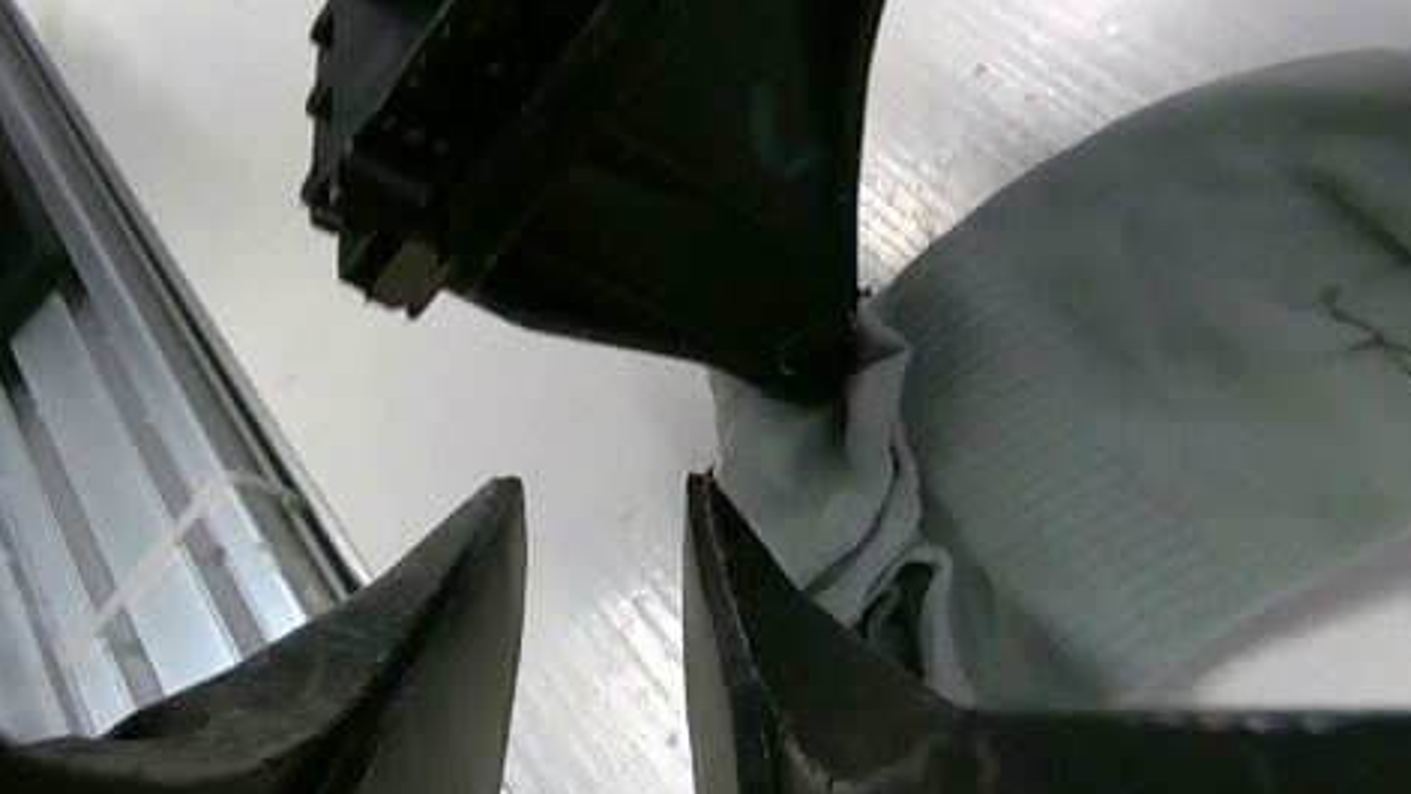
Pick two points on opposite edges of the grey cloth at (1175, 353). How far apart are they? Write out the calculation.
Physical size ~ 7.6 cm
Opposite edges: (1058, 156), (1310, 581)
Size in the image = sqrt((1310 - 1058)**2 + (581 - 156)**2) = 494 px
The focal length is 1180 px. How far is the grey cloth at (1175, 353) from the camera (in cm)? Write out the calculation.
Distance from the camera = focal length * physical size / size in the image = 1180 * 7.6 / 494 = 18.2 cm
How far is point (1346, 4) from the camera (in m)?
0.193
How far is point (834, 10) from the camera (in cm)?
14.4
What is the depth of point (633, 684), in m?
0.211
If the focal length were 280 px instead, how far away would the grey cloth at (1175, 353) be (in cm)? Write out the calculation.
Distance from the camera = focal length * physical size / size in the image = 280 * 7.6 / 494 = 4.3 cm
